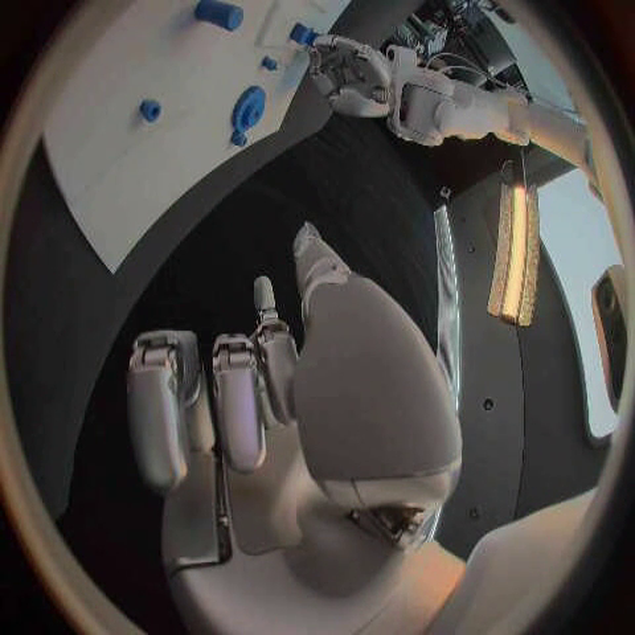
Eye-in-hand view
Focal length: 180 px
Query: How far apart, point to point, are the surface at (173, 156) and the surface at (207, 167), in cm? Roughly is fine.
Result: It's about 8 cm.
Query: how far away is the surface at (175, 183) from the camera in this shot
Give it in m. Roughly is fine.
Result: It's about 0.17 m away.
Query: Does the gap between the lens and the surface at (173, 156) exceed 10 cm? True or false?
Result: true
